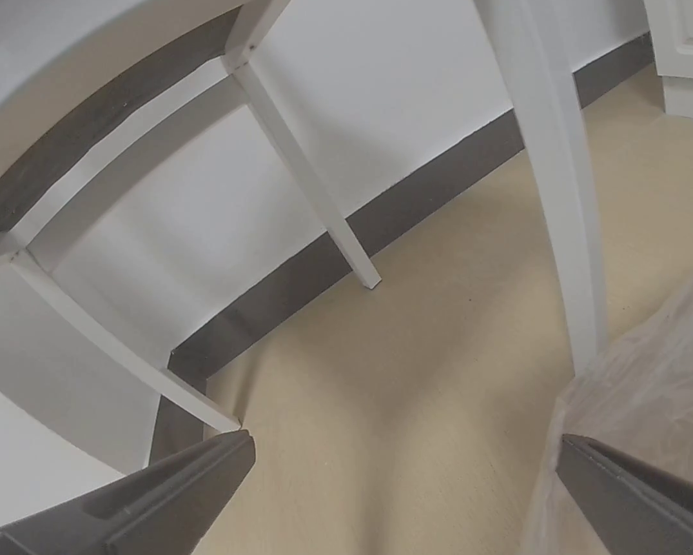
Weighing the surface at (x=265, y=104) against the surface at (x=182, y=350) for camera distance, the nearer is the surface at (x=265, y=104).
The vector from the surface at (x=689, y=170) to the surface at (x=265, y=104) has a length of 62.1 centimeters.
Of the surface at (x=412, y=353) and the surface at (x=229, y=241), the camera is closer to the surface at (x=412, y=353).
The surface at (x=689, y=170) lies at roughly 32.6 centimeters from the camera.
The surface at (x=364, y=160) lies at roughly 56.0 centimeters from the camera.
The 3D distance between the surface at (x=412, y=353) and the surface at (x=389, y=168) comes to 33.6 centimeters.
